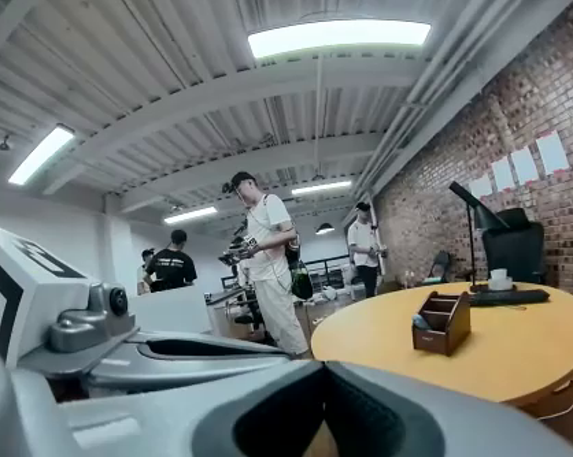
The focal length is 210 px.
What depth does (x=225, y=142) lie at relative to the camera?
3.189 metres

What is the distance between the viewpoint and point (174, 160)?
3379 mm

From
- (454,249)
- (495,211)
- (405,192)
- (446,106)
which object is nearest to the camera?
(495,211)

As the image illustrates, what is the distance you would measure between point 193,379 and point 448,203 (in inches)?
121.11

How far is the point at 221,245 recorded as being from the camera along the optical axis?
221.24 inches

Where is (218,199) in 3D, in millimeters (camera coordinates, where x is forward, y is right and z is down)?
(5459, -1774, -783)

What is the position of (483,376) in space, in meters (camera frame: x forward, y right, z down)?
(0.211, 0.352, 0.267)

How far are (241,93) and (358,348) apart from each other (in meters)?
2.271

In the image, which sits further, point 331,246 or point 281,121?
point 331,246

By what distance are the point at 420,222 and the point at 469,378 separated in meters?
3.427

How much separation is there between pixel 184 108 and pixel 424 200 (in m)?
3.403

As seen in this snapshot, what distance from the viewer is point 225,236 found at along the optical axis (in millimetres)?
5643

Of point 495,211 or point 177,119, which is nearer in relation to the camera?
point 495,211

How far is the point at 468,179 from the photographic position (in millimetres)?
1807

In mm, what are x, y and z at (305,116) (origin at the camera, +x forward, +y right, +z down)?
(2831, 221, -1601)

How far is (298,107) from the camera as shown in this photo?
263.0 cm

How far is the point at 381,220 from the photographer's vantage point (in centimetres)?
492.2

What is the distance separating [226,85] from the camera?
1938 mm

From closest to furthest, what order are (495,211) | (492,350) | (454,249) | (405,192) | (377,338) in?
(492,350) < (377,338) < (495,211) < (454,249) < (405,192)

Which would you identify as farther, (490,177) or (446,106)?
(446,106)

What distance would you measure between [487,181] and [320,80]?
75.83 inches

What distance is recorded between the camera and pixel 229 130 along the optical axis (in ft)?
9.618

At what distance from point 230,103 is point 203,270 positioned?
4.627 meters
